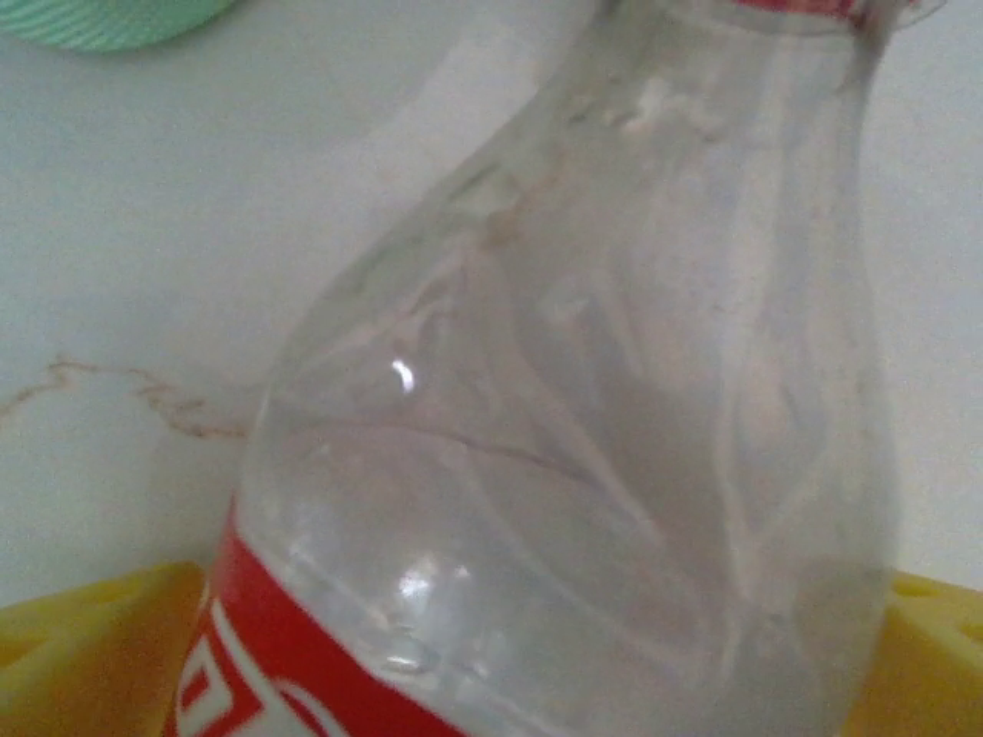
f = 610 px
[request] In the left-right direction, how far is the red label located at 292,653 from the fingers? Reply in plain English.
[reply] Lining my fingers up with the red label located at 292,653 takes a sideways move of 23 millimeters to the left.
